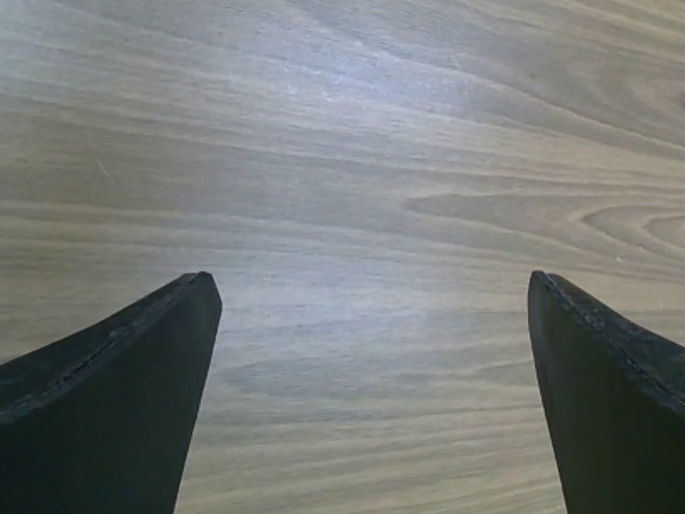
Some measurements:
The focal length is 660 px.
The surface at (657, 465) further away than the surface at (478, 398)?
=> No
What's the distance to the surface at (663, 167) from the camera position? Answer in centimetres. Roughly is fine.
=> 32 cm
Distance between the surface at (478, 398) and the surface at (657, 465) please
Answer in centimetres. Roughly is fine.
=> 22 cm
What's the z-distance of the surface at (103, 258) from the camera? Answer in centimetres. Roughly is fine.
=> 21 cm
